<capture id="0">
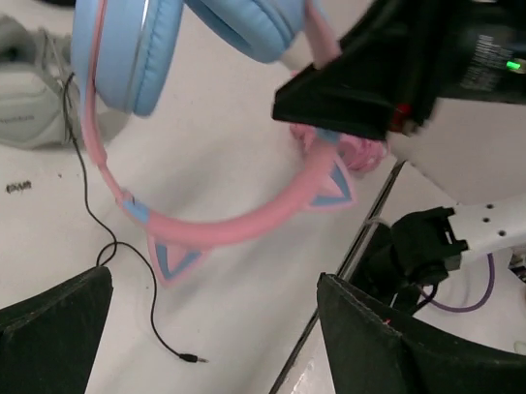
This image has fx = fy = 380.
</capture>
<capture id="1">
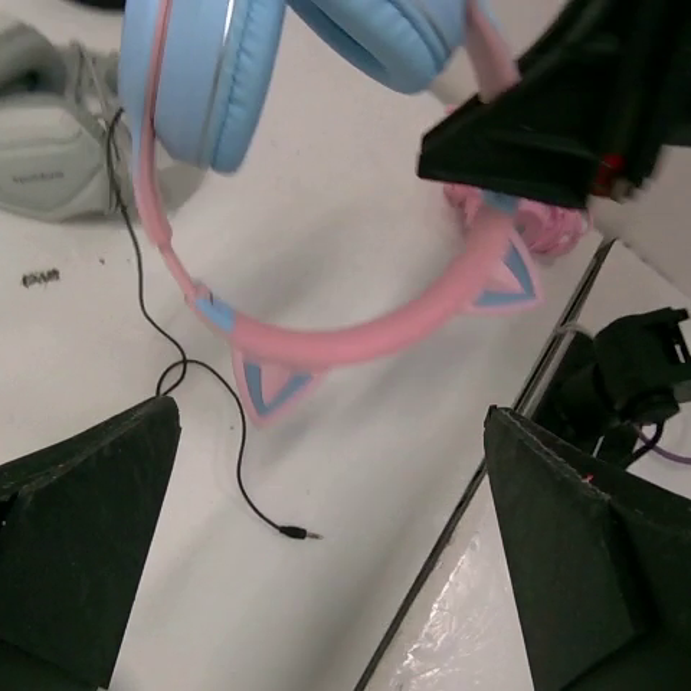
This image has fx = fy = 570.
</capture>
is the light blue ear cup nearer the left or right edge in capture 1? Left
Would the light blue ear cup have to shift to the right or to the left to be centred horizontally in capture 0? Right
